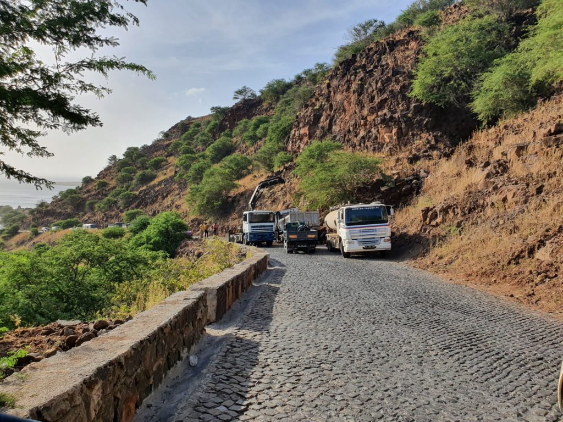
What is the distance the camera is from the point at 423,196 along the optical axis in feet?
71.9

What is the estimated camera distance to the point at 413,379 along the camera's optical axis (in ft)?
13.4

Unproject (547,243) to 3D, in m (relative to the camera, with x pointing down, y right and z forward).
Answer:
(0.87, 7.08, 10.04)

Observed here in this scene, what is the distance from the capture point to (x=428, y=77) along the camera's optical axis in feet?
109

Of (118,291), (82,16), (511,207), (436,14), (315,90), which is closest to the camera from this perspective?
(82,16)

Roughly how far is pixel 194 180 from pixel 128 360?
69.4 m

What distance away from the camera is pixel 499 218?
13.3 m

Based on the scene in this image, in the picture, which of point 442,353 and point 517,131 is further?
point 517,131

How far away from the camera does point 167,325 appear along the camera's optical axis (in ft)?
13.0

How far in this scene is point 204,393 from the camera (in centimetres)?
368

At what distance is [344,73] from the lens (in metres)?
47.2

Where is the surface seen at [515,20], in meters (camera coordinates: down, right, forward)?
(-17.46, 21.44, 34.53)

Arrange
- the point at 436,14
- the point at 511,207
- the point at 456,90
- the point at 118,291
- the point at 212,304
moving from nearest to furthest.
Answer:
the point at 212,304 → the point at 118,291 → the point at 511,207 → the point at 456,90 → the point at 436,14

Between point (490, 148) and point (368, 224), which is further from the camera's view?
point (490, 148)

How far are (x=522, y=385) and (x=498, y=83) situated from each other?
26.9 metres

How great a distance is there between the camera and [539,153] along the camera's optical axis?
15.7 metres

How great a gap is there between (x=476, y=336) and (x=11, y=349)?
6.28m

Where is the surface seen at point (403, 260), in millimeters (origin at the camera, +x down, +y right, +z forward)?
(2115, 5201, 16016)

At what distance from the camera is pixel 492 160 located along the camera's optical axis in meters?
17.8

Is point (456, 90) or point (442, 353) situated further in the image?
point (456, 90)

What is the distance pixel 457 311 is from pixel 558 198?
7.33 meters

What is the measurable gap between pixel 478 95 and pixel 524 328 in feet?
90.5

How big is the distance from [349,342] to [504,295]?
19.0 feet
